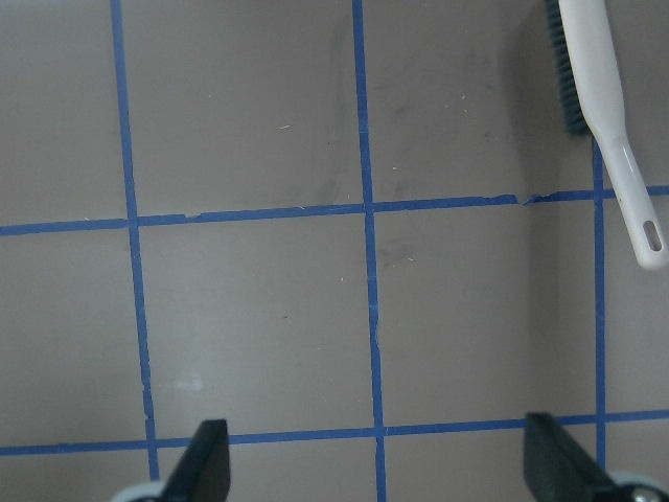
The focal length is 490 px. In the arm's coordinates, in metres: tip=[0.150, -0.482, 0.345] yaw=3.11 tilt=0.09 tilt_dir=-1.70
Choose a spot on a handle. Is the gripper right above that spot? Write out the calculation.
Handle: pixel (649, 243)
Spot straight below the gripper: (348, 302)
Error right in the image ≈ 0.259 m
Error up in the image ≈ 0.056 m
Image right, in the arm's axes = (cos(yaw), sin(yaw)) = (cos(3.11), sin(3.11)) = (-1.000, 0.032)
Image up, in the arm's axes = (-sin(yaw), cos(yaw)) = (-0.032, -1.000)
Move = error right × image right + error up × image up = 0.259 × (-1.000, 0.032) + 0.056 × (-0.032, -1.000) = (-0.261, -0.048) m
New position = tip + move = (0.150, -0.482) + (-0.261, -0.048) = (-0.111, -0.530) m
Length of the move = √((-0.261)² + (-0.048)²) = 0.265 m
Lined up (within 0.02 m)? 0.265 ≥ 0.02, so no
